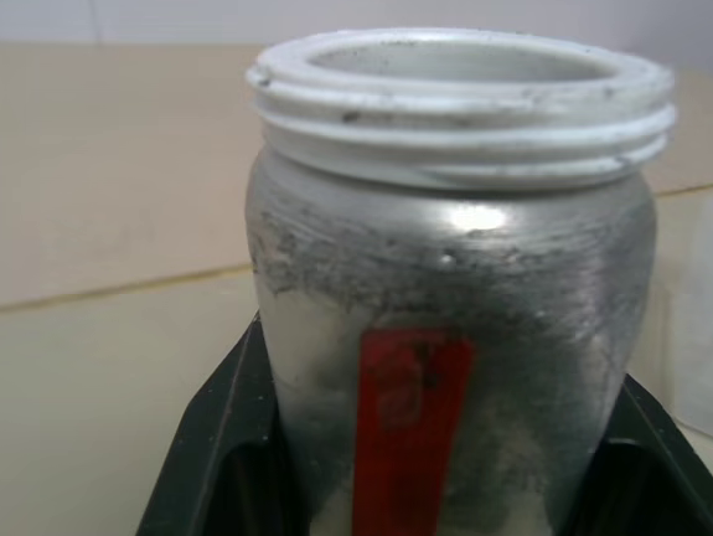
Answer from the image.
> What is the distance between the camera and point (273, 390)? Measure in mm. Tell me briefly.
Measured from the camera, point (273, 390) is 65 mm away.
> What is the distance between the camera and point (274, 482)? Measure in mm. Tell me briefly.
Measured from the camera, point (274, 482) is 60 mm away.
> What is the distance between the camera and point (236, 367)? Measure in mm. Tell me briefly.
Measured from the camera, point (236, 367) is 69 mm away.
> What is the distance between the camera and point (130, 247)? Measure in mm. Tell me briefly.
Measured from the camera, point (130, 247) is 211 mm away.
